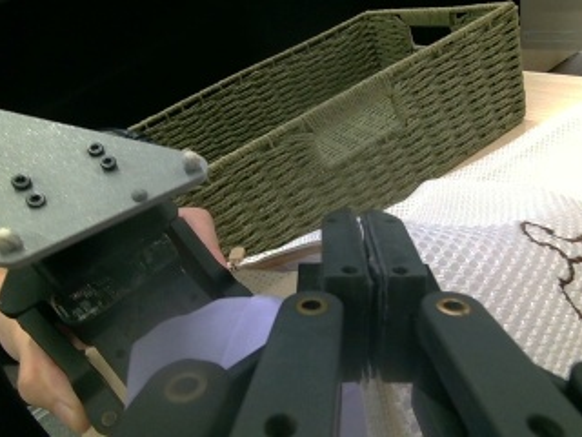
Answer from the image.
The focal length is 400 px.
**Question:** How long would a straight line from the surface at column 124, row 186 to the surface at column 461, row 304 be? Answer in a sentence.
**Answer:** The direct distance between the surface at column 124, row 186 and the surface at column 461, row 304 works out to 0.097m.

**Question:** How long would a straight line from the surface at column 382, row 232 to the surface at column 528, row 104 be? Answer in a sentence.
**Answer:** The direct distance between the surface at column 382, row 232 and the surface at column 528, row 104 works out to 0.409m.

**Question:** How long would a straight line from the surface at column 200, row 197 to the surface at column 437, row 325 be? Answer in a sentence.
**Answer:** The direct distance between the surface at column 200, row 197 and the surface at column 437, row 325 works out to 0.256m.

**Question:** I'd like the distance from the camera to the surface at column 382, row 232. Tell me briefly.
**Answer:** The depth of the surface at column 382, row 232 is 0.095m.

**Question:** The surface at column 200, row 197 or the surface at column 437, row 325, farther from camera? Answer in a sentence.
**Answer:** Of the surface at column 200, row 197 and the surface at column 437, row 325, the more distant from the viewpoint is the surface at column 200, row 197.

**Question:** Given the surface at column 528, row 104 and the surface at column 124, row 186, return the one farther from the camera. Answer in a sentence.
**Answer:** Between the surface at column 528, row 104 and the surface at column 124, row 186, the object deeper in the scene is the surface at column 528, row 104.

